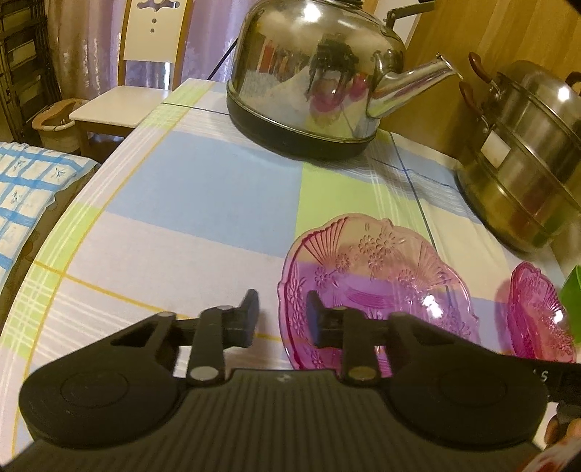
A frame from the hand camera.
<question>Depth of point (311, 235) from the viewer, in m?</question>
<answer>0.191 m</answer>
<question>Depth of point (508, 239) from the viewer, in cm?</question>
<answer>32.2 cm</answer>
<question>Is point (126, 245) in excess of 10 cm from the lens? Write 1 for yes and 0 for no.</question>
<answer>1</answer>
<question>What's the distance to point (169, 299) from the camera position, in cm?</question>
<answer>17.6 cm</answer>
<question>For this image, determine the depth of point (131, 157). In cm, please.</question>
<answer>25.8 cm</answer>
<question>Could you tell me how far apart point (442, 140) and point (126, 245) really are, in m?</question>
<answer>0.569 m</answer>
